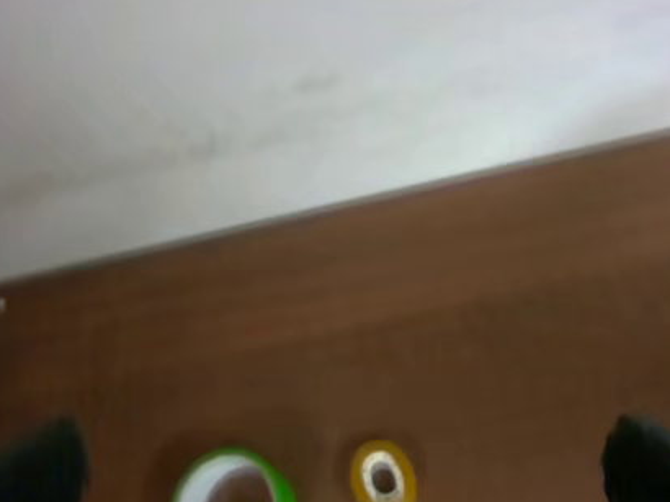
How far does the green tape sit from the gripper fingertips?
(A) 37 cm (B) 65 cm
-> A
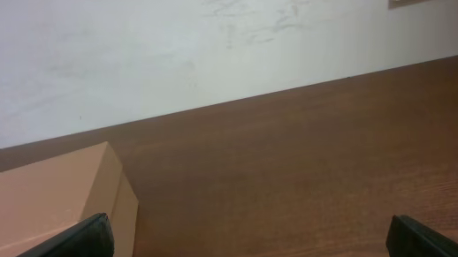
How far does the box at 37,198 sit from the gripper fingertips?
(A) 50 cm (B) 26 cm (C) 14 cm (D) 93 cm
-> B
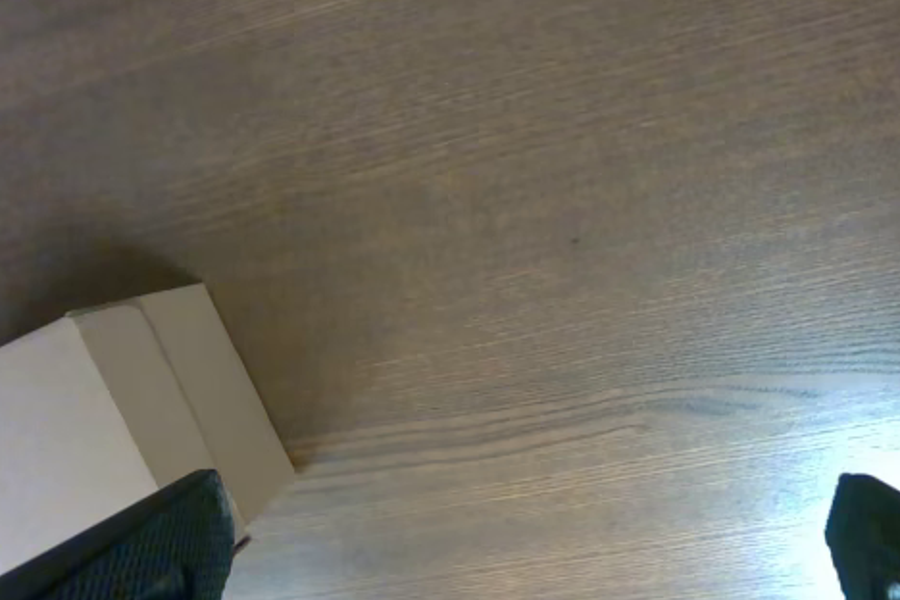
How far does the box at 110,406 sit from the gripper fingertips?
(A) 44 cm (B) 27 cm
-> B
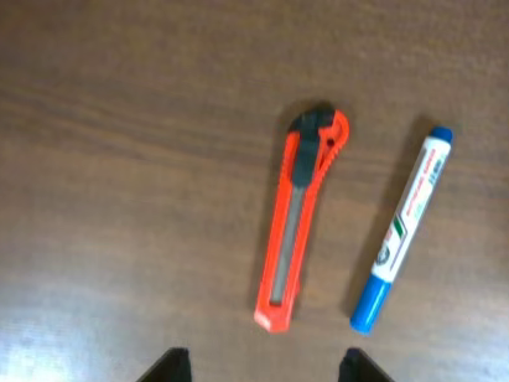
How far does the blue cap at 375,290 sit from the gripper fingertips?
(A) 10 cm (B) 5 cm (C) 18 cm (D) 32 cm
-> C
